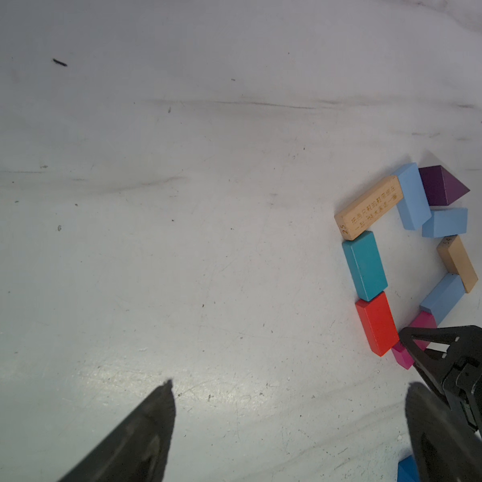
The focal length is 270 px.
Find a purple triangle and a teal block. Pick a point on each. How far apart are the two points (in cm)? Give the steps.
Purple triangle: at (445, 189), depth ~ 28.0 cm
Teal block: at (362, 255), depth ~ 26.0 cm
Offset across the image ~ 11.1 cm
Depth offset = 28.0 - 26.0 = 2.0 cm
Straight-line distance = sqrt(offset across the image**2 + depth offset**2) = sqrt(11.1**2 + 2.0**2) = 11.3 cm
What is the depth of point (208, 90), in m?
0.196
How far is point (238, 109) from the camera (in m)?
0.207
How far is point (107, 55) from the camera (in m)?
0.168
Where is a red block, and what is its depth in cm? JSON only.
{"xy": [375, 315], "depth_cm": 27.8}
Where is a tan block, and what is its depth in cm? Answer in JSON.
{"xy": [354, 219], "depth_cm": 25.2}
